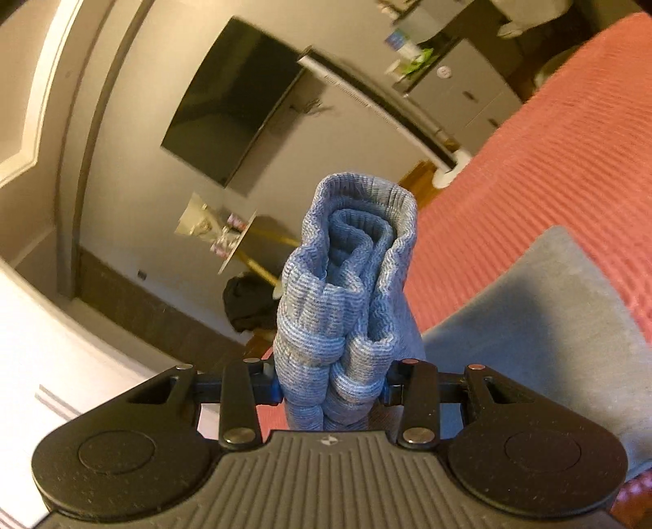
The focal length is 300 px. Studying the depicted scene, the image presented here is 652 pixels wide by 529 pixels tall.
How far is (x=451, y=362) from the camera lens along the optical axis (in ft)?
1.021

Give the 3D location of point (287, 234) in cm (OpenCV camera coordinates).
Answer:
(-36.2, -37.0, 238.9)

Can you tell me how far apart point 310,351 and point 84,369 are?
205.0cm

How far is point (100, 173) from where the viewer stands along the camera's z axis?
200.6 cm

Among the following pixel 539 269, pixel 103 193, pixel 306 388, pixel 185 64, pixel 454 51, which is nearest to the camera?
pixel 306 388

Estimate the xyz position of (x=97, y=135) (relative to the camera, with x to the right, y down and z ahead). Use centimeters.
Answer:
(-204.1, -126.2, 180.0)

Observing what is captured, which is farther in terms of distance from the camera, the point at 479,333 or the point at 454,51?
the point at 454,51

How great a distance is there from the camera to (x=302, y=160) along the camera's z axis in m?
2.037

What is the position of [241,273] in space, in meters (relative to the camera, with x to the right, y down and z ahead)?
(-0.786, -0.060, 2.534)

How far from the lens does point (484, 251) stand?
41.1cm

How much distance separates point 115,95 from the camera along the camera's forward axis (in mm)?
1610

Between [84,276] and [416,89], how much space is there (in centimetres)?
363.5

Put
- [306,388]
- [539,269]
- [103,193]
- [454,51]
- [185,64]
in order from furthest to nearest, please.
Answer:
[103,193], [185,64], [454,51], [539,269], [306,388]

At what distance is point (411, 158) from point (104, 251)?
120.58 inches

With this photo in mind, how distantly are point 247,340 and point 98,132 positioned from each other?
8.319ft

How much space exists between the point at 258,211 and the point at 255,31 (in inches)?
54.35

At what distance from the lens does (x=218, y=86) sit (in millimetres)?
1624

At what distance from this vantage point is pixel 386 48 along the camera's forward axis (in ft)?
4.772

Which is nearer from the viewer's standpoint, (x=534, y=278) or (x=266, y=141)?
(x=534, y=278)

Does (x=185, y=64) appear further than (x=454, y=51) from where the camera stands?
Yes

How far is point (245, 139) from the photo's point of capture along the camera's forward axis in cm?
186.5

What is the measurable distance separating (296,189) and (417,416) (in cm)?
224.6

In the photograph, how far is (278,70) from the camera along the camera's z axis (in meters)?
1.588
